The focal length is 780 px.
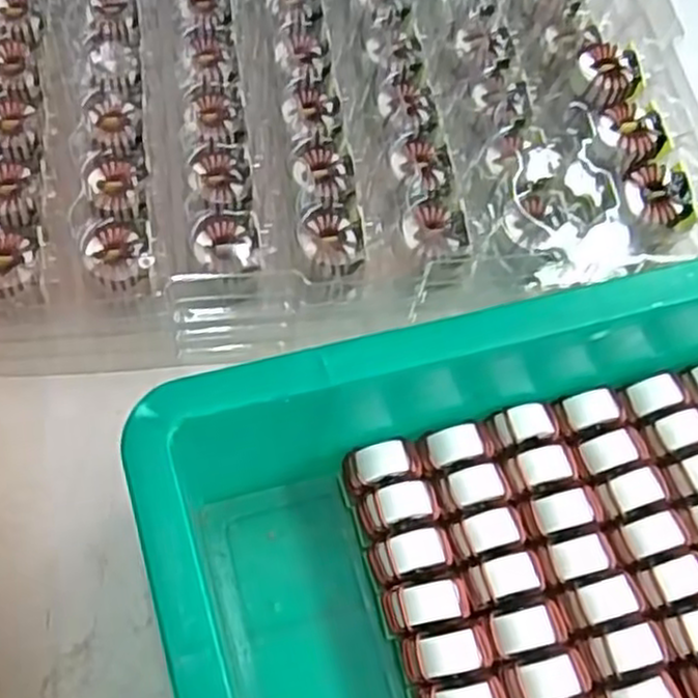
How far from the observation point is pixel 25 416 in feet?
0.935

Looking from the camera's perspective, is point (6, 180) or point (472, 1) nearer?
point (6, 180)

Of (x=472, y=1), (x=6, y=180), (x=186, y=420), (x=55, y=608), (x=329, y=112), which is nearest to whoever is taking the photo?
(x=186, y=420)

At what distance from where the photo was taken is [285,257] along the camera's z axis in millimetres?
292

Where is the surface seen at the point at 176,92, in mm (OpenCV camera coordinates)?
(-72, -107, 319)

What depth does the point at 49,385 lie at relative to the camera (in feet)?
0.957

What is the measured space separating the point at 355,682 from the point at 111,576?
0.089 metres

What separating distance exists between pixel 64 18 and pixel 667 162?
0.839ft

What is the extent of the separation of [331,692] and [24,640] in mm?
103

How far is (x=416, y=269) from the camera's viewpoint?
300 millimetres

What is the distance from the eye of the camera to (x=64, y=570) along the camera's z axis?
0.265m

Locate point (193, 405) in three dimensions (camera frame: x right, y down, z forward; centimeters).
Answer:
(-4.3, 1.5, 21.3)

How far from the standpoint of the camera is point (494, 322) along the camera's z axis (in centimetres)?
23.8

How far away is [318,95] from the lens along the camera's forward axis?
0.329 meters

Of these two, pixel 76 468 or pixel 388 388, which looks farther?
pixel 76 468

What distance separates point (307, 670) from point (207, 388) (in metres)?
0.108

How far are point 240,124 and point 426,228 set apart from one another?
3.45 inches

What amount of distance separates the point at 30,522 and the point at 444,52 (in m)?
0.258

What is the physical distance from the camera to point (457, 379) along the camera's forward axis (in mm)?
246

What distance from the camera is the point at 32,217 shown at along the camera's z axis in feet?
0.939

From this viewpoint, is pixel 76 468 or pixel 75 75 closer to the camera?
pixel 76 468

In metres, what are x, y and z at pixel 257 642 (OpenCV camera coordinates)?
(-0.031, 0.098, 0.263)

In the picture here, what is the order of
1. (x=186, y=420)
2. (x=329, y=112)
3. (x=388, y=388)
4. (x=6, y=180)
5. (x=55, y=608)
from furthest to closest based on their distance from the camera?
(x=329, y=112), (x=6, y=180), (x=55, y=608), (x=388, y=388), (x=186, y=420)
